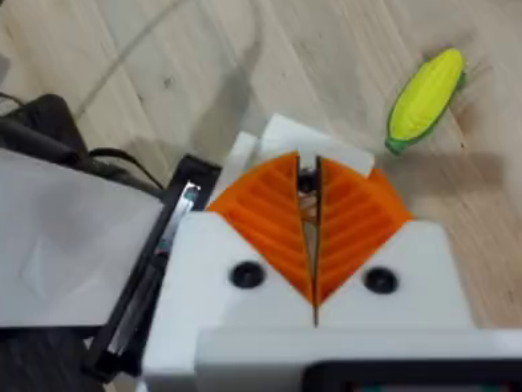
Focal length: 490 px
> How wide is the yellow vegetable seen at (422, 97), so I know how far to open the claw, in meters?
Roughly 0.037 meters.
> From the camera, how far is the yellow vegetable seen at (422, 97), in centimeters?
Close to 36.7 centimeters.
